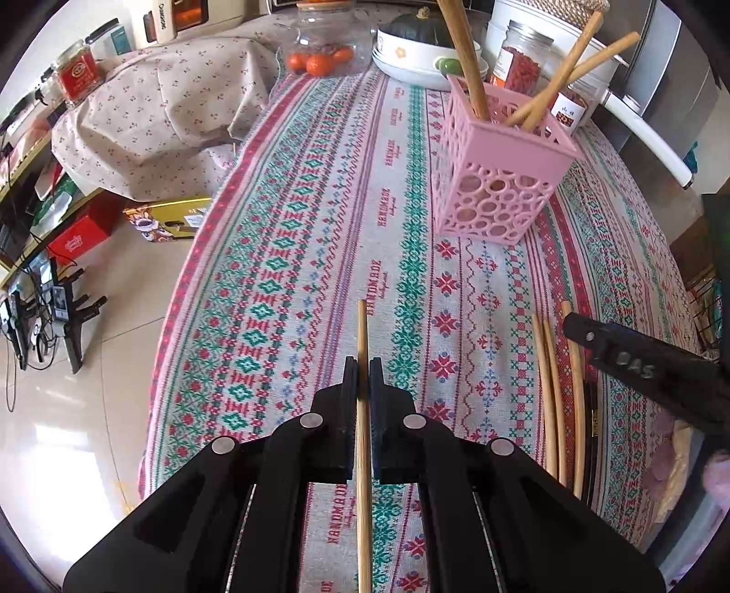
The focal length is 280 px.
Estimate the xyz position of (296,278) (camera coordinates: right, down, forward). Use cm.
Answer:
(-4.6, -1.3, 18.4)

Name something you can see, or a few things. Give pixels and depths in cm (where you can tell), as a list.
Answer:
- thin wooden chopstick [362,337]
- floor [68,410]
- pink perforated holder [497,178]: 14.5 cm
- white dish [410,59]: 25.9 cm
- patterned tablecloth [292,255]: 19.1 cm

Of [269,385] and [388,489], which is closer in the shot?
[388,489]

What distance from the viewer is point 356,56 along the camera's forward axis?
0.33m

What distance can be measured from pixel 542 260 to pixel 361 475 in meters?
0.20

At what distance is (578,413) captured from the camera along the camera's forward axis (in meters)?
0.14

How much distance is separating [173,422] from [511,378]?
217 millimetres

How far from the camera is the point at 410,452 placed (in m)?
0.07

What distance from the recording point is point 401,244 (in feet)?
0.65

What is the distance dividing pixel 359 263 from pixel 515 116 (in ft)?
0.52

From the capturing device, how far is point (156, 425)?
129 millimetres

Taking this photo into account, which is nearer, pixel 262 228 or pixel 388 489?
pixel 388 489

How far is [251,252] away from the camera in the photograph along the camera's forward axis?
0.628ft

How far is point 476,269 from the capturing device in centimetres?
19.2

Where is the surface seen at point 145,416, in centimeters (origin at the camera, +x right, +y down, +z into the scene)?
(-44.7, 24.1, 40.6)

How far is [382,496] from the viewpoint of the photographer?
0.419 feet

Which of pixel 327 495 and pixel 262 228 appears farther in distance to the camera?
pixel 262 228

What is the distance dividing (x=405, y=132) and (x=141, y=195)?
561 millimetres
